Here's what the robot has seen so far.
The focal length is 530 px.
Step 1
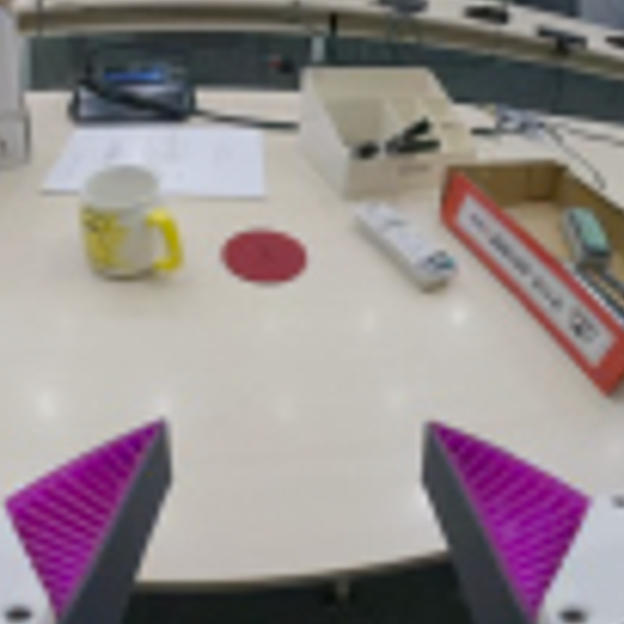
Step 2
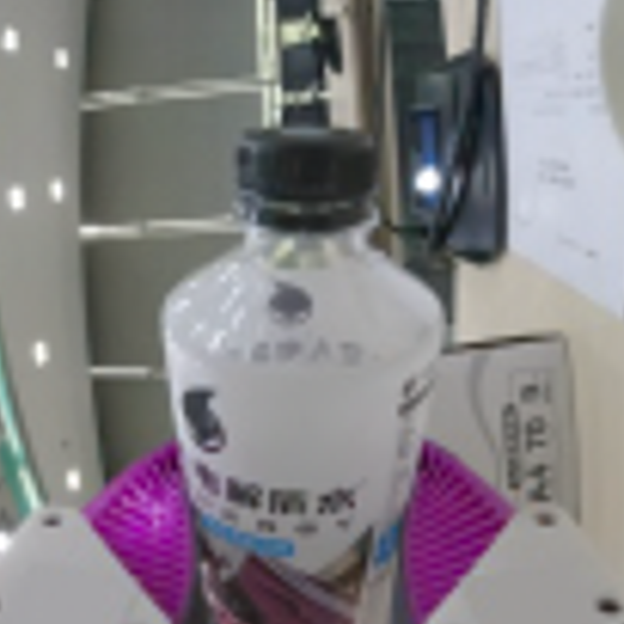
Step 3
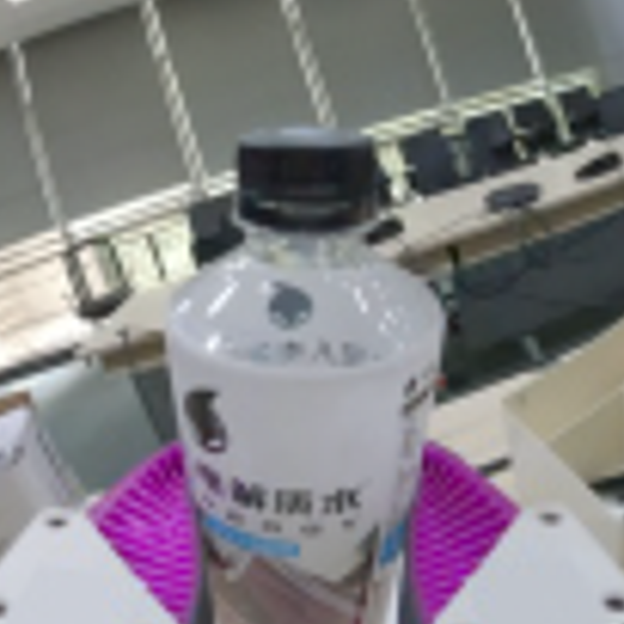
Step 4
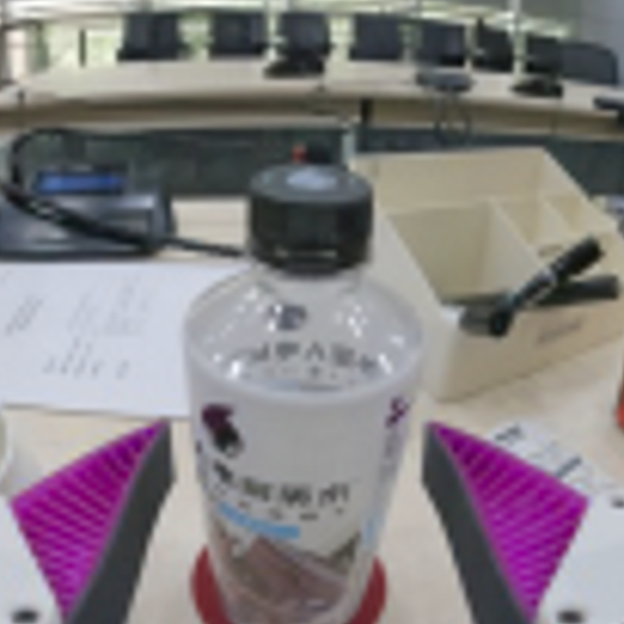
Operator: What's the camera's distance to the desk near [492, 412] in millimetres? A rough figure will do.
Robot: 342 millimeters or so.
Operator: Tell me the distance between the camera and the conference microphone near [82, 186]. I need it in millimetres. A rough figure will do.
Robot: About 536 millimeters from the camera.
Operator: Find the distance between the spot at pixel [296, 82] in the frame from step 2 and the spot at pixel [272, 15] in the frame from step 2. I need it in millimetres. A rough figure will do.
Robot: Around 899 millimeters.
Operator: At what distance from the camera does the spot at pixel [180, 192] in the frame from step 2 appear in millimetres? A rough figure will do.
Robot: Approximately 5040 millimeters.
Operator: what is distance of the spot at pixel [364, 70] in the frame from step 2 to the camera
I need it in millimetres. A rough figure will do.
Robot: Looks like 1534 millimeters.
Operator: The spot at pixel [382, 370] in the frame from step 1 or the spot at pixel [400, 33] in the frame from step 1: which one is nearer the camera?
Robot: The spot at pixel [382, 370] in the frame from step 1 is in front.
